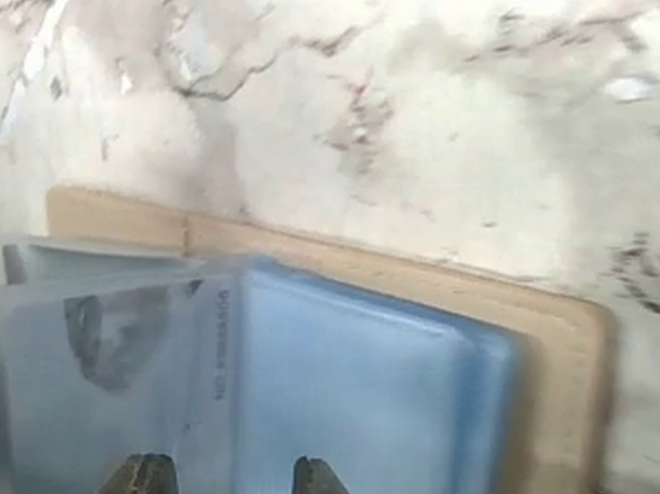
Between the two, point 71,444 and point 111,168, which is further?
point 111,168

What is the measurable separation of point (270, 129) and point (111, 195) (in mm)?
61

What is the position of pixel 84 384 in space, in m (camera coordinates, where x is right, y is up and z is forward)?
(-0.048, -0.027, 0.181)

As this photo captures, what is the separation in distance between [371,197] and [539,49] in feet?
0.140

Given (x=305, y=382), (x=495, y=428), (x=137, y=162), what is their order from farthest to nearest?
(x=137, y=162) > (x=305, y=382) > (x=495, y=428)

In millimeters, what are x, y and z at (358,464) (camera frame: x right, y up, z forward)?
(5, -41, 180)

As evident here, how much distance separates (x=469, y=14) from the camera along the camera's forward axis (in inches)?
6.53

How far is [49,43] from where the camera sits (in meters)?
0.252

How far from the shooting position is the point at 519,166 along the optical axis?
0.162 m

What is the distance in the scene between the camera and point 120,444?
188 millimetres

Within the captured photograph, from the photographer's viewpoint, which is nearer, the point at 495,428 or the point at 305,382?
the point at 495,428

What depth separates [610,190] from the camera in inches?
5.98

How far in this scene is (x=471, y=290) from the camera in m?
0.171

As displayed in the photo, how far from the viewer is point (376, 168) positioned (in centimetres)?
18.3

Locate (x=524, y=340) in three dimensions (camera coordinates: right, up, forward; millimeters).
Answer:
(33, -16, 165)

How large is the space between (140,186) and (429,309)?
9.1 centimetres

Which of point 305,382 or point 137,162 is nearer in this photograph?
point 305,382

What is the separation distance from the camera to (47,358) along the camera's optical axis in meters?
0.175

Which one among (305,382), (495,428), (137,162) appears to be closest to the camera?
(495,428)

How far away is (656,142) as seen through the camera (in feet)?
0.480

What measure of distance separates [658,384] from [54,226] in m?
0.172

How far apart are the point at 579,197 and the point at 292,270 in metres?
0.062

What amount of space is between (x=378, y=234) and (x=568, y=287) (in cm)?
4.0
